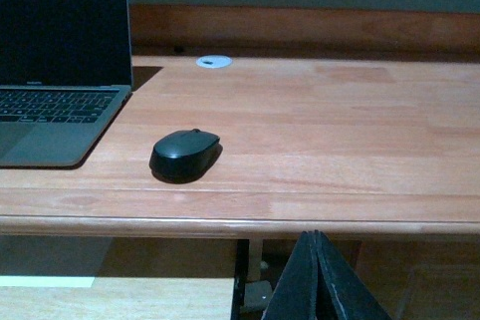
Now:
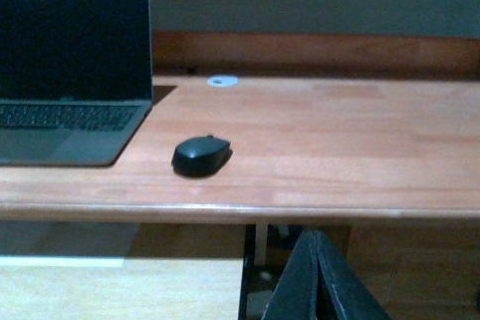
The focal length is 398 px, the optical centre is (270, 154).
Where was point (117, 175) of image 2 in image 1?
[84, 179]
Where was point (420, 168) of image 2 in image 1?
[441, 170]
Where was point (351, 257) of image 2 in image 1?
[359, 275]
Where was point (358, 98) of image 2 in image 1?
[365, 82]
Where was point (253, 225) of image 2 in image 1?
[246, 240]
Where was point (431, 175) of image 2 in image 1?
[454, 179]
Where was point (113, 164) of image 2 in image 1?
[80, 165]
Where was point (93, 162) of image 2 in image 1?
[56, 163]
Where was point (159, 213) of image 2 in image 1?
[133, 227]
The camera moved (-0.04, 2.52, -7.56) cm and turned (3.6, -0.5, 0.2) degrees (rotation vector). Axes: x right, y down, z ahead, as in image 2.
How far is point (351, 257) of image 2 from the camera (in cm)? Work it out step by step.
In image 1: (359, 275)
Lens distortion: small
Corrected for the turn = (359, 275) rotated by (-3.6, 0.5, -0.2) degrees = (365, 303)
Disparity in y = 303 − 257 = 46 px
Pixels from centre = 303 − 154 = 149 px
Depth = (focal length × move down − pixels from centre × move ahead) / disparity = (398 × 2.52 − 149 × (-7.56)) / 46 = (1002.96 − (-1126.44)) / 46 = 2129.4 / 46 = 46.3 cm
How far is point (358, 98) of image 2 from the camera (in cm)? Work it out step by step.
In image 1: (365, 82)
Lens distortion: small
Corrected for the turn = (365, 82) rotated by (-3.6, 0.5, -0.2) degrees = (368, 107)
Disparity in x = 368 − 358 = 10 px
Pixels from centre = 368 − 270 = 98 px
Depth = (focal length × move right − pixels from centre × move ahead) / disparity = (398 × (-0.04) − 98 × (-7.56)) / 10 = (-15.92 − (-740.88)) / 10 = 724.96 / 10 = 72.5 cm
